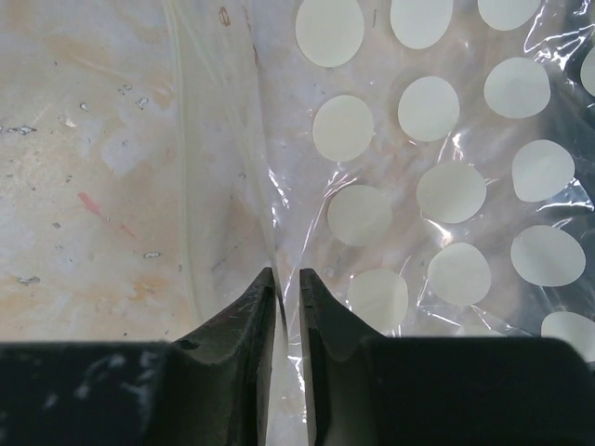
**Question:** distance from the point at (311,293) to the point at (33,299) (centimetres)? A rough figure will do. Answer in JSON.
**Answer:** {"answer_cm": 10}

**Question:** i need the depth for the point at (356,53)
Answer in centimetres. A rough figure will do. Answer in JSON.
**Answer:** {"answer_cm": 16}

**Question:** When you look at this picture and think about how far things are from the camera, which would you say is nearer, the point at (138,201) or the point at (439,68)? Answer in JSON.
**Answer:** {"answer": "point at (138,201)"}

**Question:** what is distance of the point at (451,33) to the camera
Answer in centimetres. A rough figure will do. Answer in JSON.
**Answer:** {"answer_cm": 17}

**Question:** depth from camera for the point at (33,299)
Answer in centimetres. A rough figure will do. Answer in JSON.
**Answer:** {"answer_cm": 13}

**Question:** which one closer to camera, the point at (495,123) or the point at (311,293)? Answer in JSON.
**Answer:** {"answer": "point at (311,293)"}

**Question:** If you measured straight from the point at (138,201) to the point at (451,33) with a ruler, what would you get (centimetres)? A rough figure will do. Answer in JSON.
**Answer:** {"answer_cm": 16}

